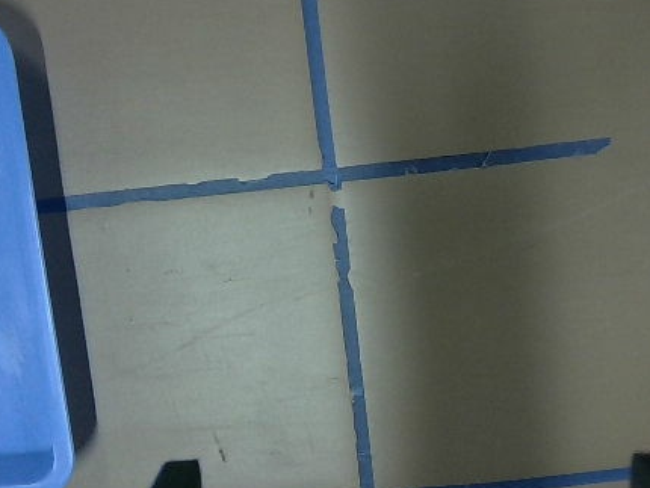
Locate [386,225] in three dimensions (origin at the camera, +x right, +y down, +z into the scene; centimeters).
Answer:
(4.2, -1.2, 47.3)

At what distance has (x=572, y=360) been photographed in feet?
1.597

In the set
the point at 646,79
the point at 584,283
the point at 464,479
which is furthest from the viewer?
the point at 464,479

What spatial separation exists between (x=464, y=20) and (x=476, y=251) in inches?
6.03

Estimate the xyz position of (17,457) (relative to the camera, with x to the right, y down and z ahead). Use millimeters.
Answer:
(-220, 152, 517)

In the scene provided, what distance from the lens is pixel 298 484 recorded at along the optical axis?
52.0cm

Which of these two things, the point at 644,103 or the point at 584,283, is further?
the point at 584,283

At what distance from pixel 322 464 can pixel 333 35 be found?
11.92 inches

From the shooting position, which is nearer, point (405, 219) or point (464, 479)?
point (405, 219)

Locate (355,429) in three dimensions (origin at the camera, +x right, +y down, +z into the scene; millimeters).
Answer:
(22, 134, 508)

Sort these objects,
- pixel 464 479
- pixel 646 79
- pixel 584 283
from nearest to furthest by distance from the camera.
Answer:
pixel 646 79, pixel 584 283, pixel 464 479

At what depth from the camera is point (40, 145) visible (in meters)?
0.474

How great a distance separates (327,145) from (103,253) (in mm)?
171

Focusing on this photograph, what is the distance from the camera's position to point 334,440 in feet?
1.674

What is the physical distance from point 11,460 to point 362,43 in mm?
383

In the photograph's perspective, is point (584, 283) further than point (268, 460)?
No

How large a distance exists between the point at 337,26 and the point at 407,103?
6.7 centimetres

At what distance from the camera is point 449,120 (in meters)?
0.455

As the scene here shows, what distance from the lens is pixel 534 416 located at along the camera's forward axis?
1.632 feet

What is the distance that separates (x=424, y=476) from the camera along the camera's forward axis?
0.513 meters

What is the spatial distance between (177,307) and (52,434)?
119 millimetres

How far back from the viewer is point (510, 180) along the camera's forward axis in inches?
18.16

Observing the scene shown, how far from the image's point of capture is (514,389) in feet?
1.620
